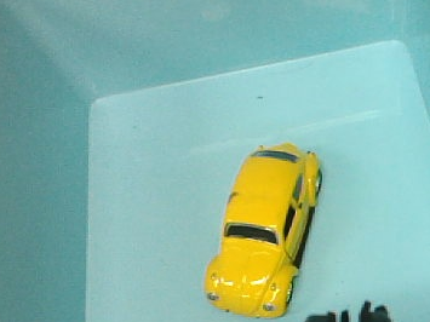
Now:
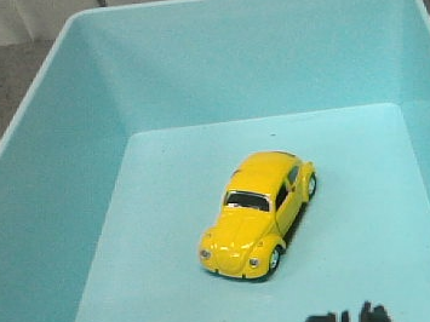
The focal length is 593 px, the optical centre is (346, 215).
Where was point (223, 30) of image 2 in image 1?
out of view
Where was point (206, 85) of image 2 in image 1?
[171, 43]
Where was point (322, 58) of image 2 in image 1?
[312, 1]
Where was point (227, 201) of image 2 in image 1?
[227, 232]
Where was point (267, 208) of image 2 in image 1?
[274, 240]
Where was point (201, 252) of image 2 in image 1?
[208, 294]
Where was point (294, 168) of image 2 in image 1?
[299, 180]
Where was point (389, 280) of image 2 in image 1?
[416, 307]
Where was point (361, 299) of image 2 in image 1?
out of view
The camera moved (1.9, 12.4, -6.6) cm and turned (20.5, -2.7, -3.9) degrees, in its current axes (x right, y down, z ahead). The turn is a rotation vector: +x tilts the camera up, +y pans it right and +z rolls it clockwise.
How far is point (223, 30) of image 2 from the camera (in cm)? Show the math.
In image 1: out of view, so can't triangulate
Depth ≈ 43.2 cm
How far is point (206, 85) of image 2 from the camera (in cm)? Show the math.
In image 1: (171, 43)
Lens distortion: small
Corrected for the turn = (171, 43) rotated by (-20.5, 2.7, 3.9) degrees = (212, 251)
Parallax in y = 251 − 85 = 166 px
Pixels from centre = 251 − 215 = 36 px
Depth = (focal length × move down − pixels from centre × move ahead) ÷ parallax = (593 × 12.4 − 36 × (-6.6)) ÷ 166 = (7353.2 − (-237.6)) ÷ 166 = 7590.8 ÷ 166 = 45.7 cm
